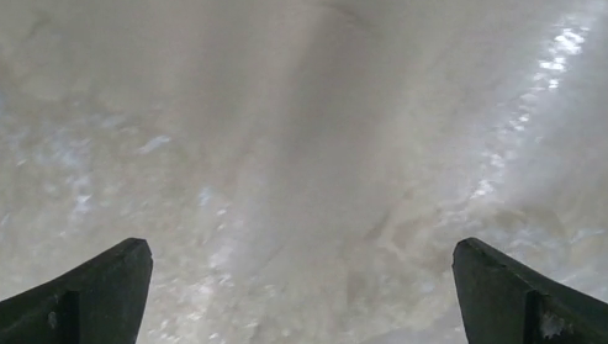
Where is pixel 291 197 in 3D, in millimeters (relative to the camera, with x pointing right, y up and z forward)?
(-4, -9, 187)

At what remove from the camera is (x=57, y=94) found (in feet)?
0.589

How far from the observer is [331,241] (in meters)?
0.191

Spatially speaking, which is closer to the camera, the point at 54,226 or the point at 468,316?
the point at 468,316

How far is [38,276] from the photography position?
0.198 m

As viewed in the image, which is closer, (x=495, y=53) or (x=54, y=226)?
(x=495, y=53)

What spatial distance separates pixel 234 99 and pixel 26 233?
0.093m

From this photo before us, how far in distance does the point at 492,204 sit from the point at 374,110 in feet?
0.176

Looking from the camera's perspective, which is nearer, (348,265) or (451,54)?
(451,54)

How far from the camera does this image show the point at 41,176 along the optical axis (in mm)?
187

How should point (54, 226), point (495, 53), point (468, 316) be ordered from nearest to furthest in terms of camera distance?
point (468, 316)
point (495, 53)
point (54, 226)

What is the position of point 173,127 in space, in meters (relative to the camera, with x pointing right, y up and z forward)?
(-0.044, 0.015, 0.181)

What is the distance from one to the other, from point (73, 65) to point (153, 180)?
0.046 metres

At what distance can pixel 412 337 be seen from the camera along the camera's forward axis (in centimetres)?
20.1

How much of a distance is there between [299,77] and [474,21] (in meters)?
0.058

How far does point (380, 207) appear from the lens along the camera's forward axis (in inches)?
7.37

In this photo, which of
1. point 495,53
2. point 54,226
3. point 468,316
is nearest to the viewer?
point 468,316

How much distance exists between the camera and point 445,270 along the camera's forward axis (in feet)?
0.634

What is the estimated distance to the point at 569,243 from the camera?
7.43 inches

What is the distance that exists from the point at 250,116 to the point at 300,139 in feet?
0.060

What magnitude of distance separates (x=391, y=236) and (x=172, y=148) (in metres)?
0.083

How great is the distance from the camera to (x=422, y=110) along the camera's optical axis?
0.178 meters

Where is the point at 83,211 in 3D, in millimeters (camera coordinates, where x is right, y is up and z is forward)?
(-79, -14, 191)
